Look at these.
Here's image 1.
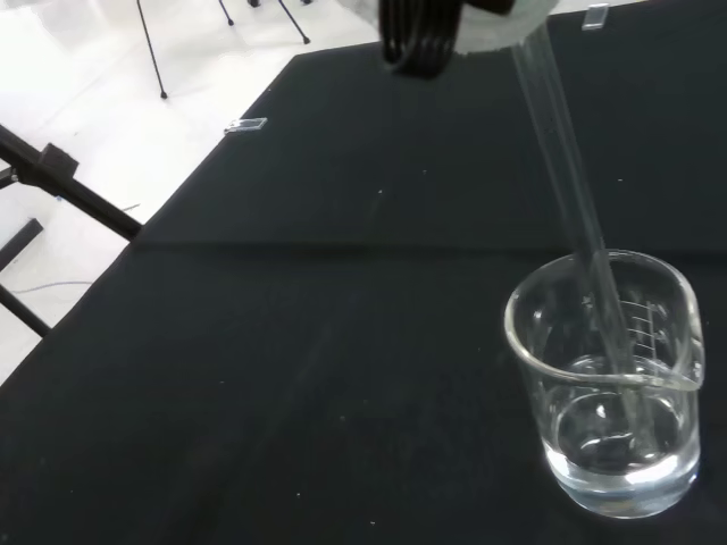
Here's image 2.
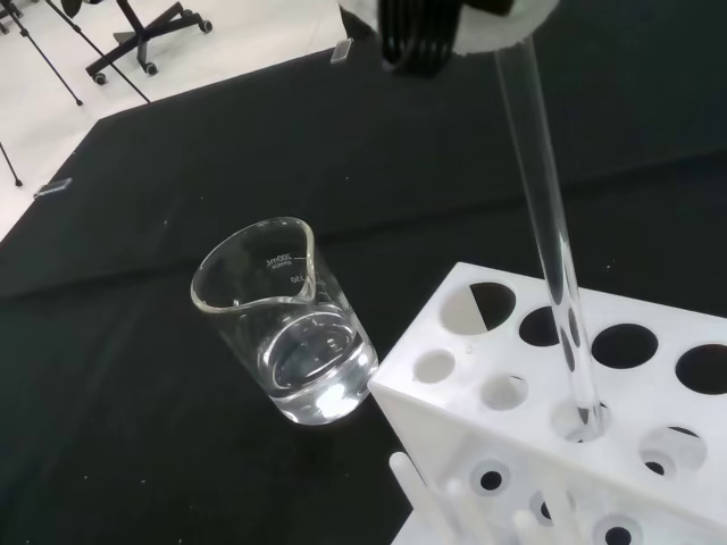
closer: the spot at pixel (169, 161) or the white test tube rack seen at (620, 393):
the white test tube rack seen at (620, 393)
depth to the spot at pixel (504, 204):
462 mm
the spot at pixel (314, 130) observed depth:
648 mm
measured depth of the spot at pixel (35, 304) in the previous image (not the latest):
2200 mm
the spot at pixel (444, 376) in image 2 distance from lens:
267 mm
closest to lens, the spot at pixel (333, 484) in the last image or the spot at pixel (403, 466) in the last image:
the spot at pixel (403, 466) in the last image
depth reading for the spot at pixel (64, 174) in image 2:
805 mm
